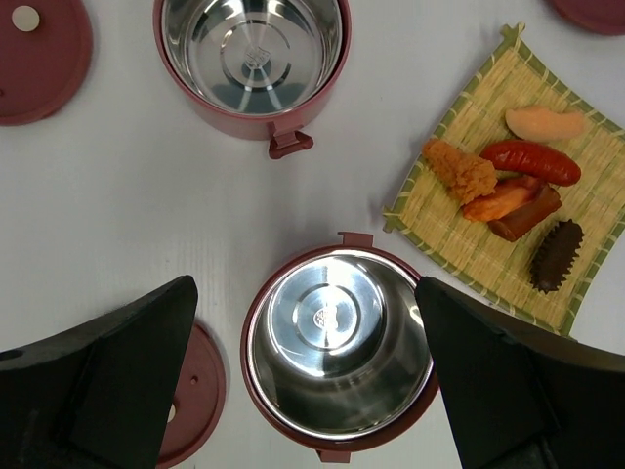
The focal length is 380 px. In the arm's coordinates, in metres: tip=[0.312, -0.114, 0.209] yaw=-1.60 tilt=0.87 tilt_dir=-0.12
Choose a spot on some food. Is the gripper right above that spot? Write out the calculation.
Food: pixel (532, 158)
Spot straight below the gripper: (293, 267)
Offset right in the picture ≈ 0.214 m
Offset up in the picture ≈ 0.092 m
Picture right, in the arm's axes = (cos(yaw), sin(yaw)) = (cos(-1.60), sin(-1.60)) = (-0.029, -1.000)
Picture up, in the arm's axes = (-sin(yaw), cos(yaw)) = (1.000, -0.029)
Move = offset right · picture right + offset up · picture up = 0.214 · (-0.029, -1.000) + 0.092 · (1.000, -0.029) = (0.086, -0.217) m
Goal = tip + move = (0.312, -0.114) + (0.086, -0.217) = (0.398, -0.331) m
Length of the move = √(0.086² + (-0.217)²) = 0.233 m
Lined up (within 0.02 m)? 0.233 ≥ 0.02, so no
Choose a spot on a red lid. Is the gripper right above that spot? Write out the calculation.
Red lid: pixel (46, 41)
Spot straight below the gripper: (293, 267)
Offset right in the picture ≈ -0.205 m
Offset up in the picture ≈ 0.181 m
Picture right, in the arm's axes = (cos(yaw), sin(yaw)) = (cos(-1.60), sin(-1.60)) = (-0.029, -1.000)
Picture up, in the arm's axes = (-sin(yaw), cos(yaw)) = (1.000, -0.029)
Move = offset right · picture right + offset up · picture up = -0.205 · (-0.029, -1.000) + 0.181 · (1.000, -0.029) = (0.187, 0.200) m
Goal = tip + move = (0.312, -0.114) + (0.187, 0.200) = (0.499, 0.086) m
Length of the move = √(0.187² + 0.200²) = 0.274 m
Lined up (within 0.02 m)? 0.274 ≥ 0.02, so no
